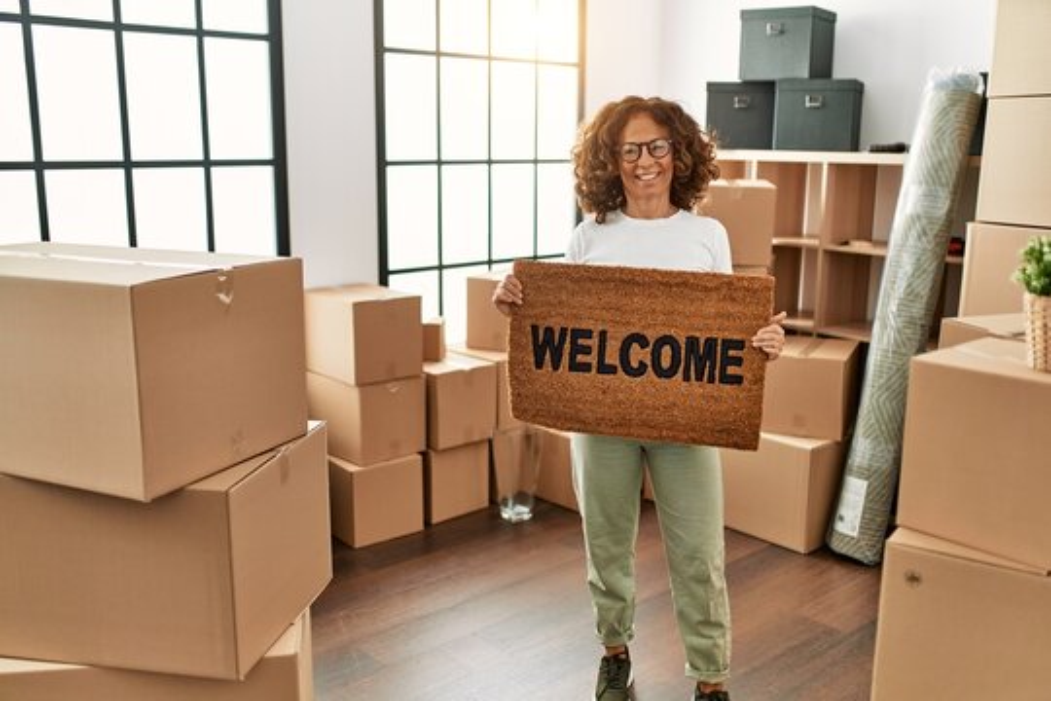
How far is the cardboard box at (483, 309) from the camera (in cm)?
370.7
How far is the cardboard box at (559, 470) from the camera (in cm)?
368.2
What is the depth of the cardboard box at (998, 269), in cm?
292.6
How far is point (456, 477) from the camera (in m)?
3.527
